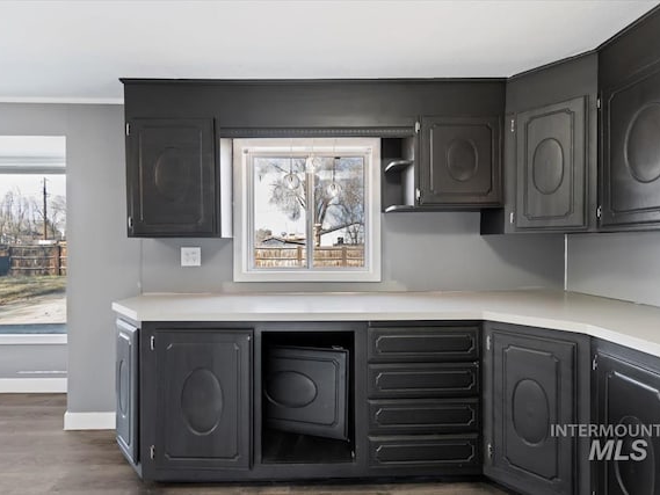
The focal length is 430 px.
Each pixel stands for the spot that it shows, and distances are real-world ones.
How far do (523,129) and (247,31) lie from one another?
1558 mm

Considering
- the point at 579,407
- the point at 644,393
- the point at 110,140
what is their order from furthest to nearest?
the point at 110,140 → the point at 579,407 → the point at 644,393

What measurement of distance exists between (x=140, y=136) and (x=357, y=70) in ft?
4.19

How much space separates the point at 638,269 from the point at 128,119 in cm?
292

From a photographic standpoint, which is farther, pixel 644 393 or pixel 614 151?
pixel 614 151

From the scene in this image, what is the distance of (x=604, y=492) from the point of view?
1765 millimetres

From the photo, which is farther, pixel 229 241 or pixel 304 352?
pixel 229 241

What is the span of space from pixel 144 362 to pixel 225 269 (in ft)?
2.89

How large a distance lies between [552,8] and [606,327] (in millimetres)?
1314

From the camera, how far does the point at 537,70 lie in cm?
236

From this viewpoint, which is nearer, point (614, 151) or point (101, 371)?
point (614, 151)

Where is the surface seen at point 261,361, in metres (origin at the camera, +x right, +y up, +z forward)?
(-0.35, -0.58, 2.17)

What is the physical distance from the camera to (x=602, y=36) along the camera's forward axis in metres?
2.02

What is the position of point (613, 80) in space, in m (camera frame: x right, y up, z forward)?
(1.33, 0.79, 2.04)

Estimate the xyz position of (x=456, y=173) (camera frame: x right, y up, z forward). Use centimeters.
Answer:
(73, 43, 249)

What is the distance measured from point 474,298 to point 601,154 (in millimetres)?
993

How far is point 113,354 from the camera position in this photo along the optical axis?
2857 millimetres

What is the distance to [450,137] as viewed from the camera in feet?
8.15

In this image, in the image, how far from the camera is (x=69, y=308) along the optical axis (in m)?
2.82

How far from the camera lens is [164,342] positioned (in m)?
2.11

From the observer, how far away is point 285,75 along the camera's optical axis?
2.43 m

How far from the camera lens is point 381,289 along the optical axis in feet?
9.44

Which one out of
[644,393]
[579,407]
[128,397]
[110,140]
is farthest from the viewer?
[110,140]
